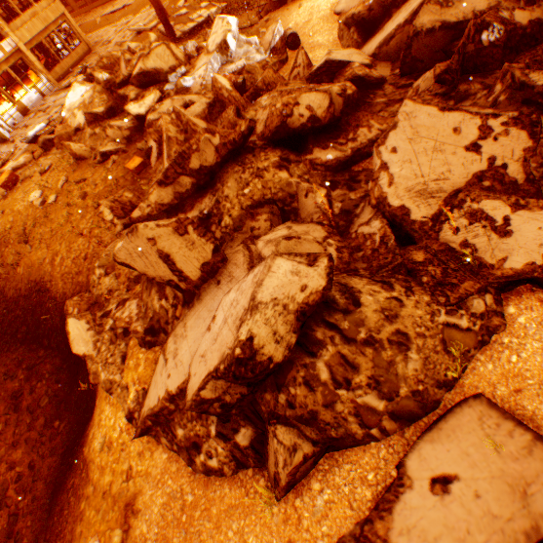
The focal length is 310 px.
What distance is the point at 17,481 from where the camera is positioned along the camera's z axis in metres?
7.43

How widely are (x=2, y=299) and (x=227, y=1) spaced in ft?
65.8

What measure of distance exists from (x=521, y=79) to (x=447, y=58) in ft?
10.3

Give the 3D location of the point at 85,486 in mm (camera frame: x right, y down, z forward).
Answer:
(-3150, 3632, 5385)

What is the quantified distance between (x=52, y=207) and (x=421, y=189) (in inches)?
410

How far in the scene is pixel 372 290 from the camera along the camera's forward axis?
3377 millimetres

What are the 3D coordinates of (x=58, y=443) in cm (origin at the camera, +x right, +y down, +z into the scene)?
(-496, 397, 736)

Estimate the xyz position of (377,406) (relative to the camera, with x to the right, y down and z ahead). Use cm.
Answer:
(104, 131, 309)

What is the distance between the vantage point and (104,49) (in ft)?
74.6

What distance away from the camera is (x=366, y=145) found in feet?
17.2

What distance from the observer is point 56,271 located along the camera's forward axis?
844 cm

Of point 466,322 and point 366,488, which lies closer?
point 366,488

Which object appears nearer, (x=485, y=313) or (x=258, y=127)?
(x=485, y=313)

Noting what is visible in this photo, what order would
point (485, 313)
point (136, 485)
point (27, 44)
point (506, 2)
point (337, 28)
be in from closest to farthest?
1. point (485, 313)
2. point (136, 485)
3. point (506, 2)
4. point (337, 28)
5. point (27, 44)

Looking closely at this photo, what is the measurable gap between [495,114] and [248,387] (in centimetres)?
442

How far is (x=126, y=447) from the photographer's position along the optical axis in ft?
15.8

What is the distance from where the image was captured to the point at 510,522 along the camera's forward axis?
2.45m

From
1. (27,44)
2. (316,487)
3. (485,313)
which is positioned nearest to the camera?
(316,487)

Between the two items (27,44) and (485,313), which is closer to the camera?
(485,313)

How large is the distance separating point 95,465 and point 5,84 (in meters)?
37.3

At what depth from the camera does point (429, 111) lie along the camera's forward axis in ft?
13.7

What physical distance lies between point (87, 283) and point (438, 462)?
780 centimetres

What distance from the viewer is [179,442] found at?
3.93m
